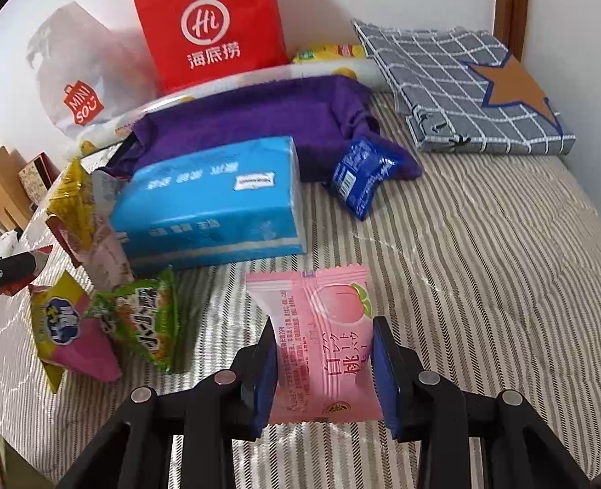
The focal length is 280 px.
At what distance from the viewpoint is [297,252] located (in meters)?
0.208

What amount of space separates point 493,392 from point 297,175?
205 millimetres

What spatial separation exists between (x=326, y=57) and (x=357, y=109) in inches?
9.11

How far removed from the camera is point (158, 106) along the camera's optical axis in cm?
38.9

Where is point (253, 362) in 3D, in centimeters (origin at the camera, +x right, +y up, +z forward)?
(-1.5, -3.6, 8.2)

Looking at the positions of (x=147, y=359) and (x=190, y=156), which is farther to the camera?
(x=190, y=156)

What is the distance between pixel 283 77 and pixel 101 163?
348mm

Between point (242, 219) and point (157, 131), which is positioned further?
point (157, 131)

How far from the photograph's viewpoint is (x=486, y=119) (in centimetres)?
26.3

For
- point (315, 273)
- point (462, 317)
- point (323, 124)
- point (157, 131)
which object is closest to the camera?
point (315, 273)

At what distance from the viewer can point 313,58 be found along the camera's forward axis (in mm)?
406

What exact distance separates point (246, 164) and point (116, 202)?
4.71 inches

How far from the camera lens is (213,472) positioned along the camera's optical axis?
0.137 ft

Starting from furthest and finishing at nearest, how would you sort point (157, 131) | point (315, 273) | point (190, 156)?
point (157, 131)
point (190, 156)
point (315, 273)

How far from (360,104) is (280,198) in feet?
0.591

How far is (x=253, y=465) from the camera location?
0.414ft

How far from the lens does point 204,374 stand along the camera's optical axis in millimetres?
164

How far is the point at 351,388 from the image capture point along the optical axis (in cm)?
9.1

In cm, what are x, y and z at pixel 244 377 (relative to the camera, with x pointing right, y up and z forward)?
(-1.7, -3.8, 7.5)

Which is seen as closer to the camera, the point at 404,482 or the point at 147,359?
the point at 404,482

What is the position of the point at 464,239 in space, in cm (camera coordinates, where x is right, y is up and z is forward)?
(13.0, 0.5, 20.0)

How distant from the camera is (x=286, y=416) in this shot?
0.092 metres

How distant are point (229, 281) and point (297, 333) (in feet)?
0.389
